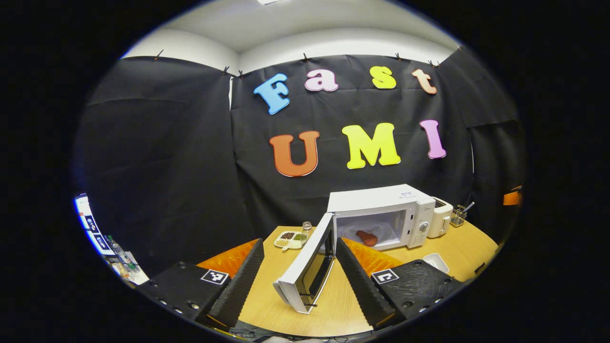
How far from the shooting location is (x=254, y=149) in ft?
3.008

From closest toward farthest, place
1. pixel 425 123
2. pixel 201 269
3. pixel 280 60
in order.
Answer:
1. pixel 201 269
2. pixel 425 123
3. pixel 280 60

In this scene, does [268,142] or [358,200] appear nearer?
[358,200]

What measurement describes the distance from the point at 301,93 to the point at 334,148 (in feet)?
1.539

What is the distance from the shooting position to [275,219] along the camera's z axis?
946 mm

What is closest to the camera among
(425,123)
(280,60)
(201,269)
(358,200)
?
(201,269)

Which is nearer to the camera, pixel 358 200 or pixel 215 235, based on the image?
pixel 358 200

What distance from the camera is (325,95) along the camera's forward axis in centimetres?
84.6

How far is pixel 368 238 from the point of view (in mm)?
514

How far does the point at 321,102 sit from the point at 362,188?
2.143 feet

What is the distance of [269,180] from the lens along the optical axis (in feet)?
3.003

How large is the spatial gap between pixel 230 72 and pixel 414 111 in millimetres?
1413

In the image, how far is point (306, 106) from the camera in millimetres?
873

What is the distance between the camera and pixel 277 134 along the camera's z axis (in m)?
0.906

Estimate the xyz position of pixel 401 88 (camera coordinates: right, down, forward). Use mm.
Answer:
(681, -677, 734)

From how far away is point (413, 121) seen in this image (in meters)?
0.740

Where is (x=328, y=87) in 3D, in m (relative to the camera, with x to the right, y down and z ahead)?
(0.162, -0.647, 0.837)

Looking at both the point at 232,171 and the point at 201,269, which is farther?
the point at 232,171

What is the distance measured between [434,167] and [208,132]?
143.4cm

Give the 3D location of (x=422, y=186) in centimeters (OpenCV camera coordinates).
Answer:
(76.1, 8.4, 75.3)

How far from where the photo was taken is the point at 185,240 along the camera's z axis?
21.88 inches

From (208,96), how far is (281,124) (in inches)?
21.70

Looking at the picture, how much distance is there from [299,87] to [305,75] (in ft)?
0.456
